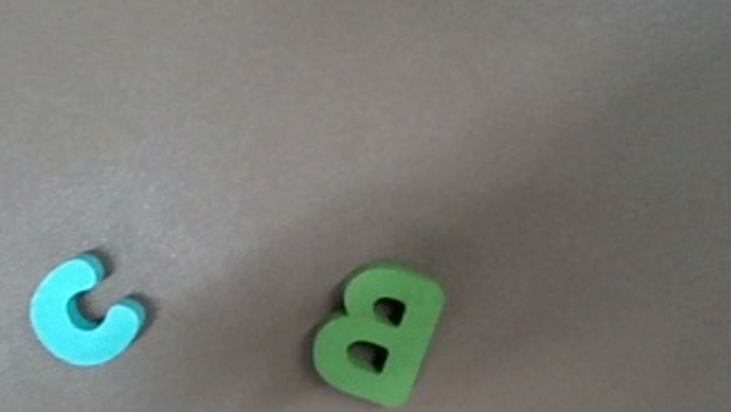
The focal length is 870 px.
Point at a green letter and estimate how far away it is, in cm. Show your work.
Location: (369, 352)
Opposite edges: (351, 395), (402, 267)
Apparent size = √((402 − 351)² + (395 − 267)²) = 138 px
Physical size ≈ 3.2 cm
Distance = focal length × physical size ÷ apparent size = 870 × 3.2 ÷ 138 = 20.2 cm
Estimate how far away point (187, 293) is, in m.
0.21
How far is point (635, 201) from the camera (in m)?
0.21
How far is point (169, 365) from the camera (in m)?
0.21
